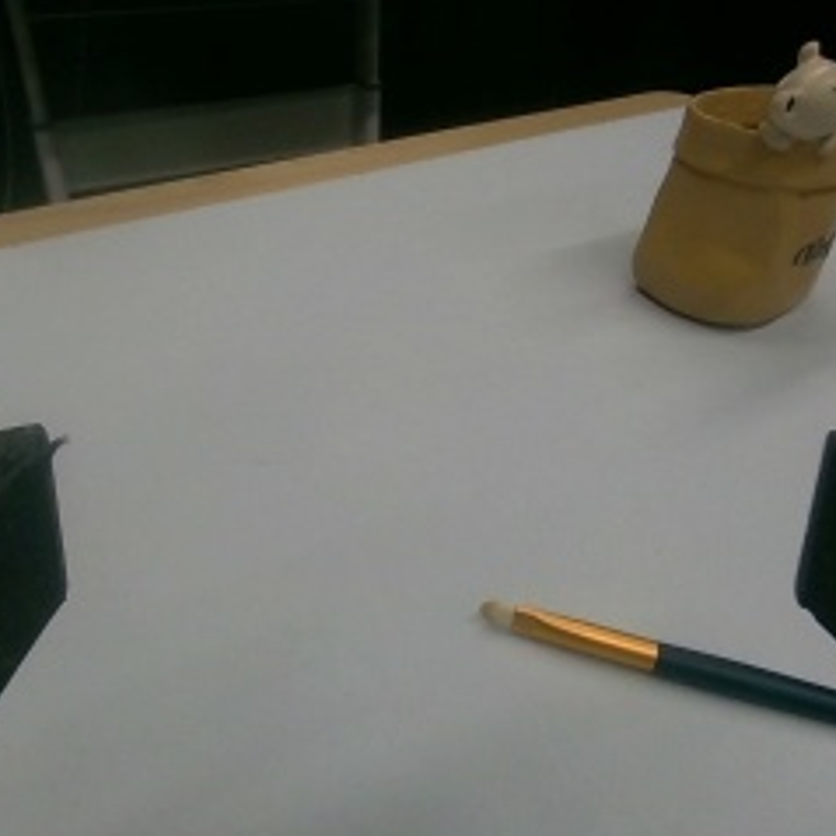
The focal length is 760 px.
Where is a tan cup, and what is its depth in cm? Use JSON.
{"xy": [750, 204], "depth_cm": 28.9}
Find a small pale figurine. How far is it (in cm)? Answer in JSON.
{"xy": [813, 103], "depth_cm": 25.8}
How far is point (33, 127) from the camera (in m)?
1.500
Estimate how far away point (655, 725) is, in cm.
17.7
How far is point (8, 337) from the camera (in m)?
0.309
